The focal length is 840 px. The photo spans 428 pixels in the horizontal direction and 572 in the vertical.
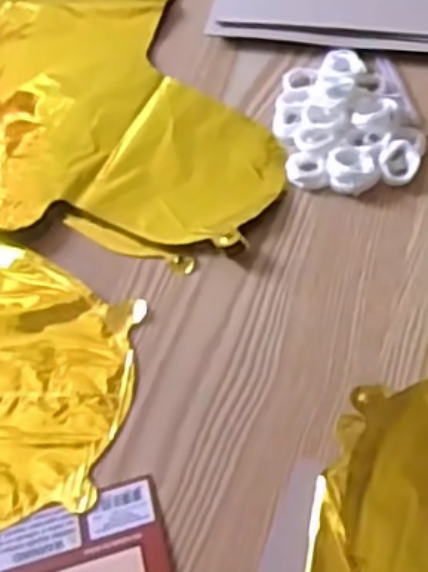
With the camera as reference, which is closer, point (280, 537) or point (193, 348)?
point (280, 537)

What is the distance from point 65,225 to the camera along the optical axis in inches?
20.62

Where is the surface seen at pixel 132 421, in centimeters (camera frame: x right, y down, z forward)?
(-4.2, 7.1, 44.8)

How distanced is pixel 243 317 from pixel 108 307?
0.258 feet

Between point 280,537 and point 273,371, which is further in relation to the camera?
point 273,371

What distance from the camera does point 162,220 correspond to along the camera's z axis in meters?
0.514

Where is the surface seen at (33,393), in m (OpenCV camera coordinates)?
(-0.096, 0.058, 0.462)

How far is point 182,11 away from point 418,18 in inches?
6.76

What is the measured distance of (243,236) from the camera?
492 mm

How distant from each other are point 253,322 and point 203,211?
8.3 centimetres

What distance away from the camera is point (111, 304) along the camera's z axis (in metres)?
0.492

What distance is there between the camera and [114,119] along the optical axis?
56.2 cm

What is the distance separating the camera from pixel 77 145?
1.806 ft

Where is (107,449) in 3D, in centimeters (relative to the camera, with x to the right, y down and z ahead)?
(-5.4, 8.4, 44.0)

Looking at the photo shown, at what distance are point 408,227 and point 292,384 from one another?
0.123 meters

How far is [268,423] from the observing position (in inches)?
17.20

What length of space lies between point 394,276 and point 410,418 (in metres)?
0.089

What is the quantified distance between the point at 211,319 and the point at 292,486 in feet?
0.354

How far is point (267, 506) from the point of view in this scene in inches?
16.29

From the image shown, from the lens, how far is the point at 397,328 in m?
0.455

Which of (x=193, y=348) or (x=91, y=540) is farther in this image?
(x=193, y=348)
